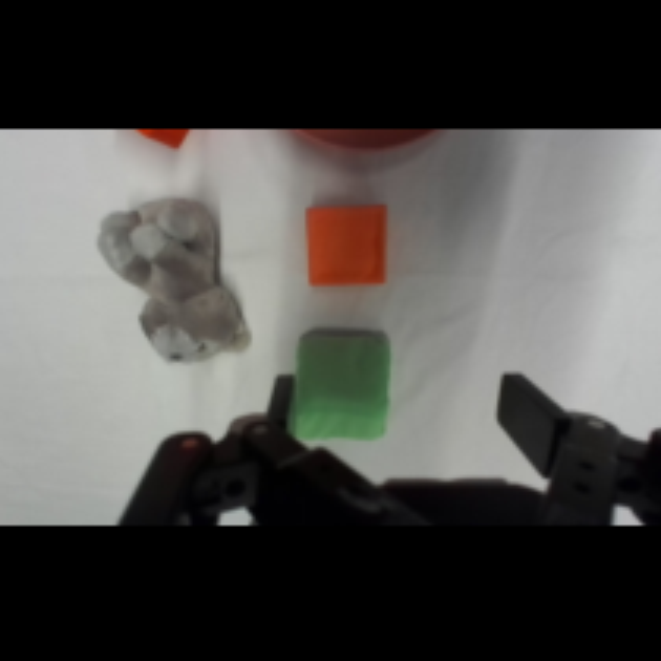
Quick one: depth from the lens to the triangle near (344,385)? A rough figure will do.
about 314 millimetres
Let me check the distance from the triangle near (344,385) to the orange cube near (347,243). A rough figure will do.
about 116 millimetres
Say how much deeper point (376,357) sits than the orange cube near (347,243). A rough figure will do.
about 50 millimetres
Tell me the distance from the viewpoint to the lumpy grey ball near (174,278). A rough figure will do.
about 281 millimetres
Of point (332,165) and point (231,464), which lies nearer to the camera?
point (231,464)
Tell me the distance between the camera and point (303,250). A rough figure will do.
about 324 millimetres
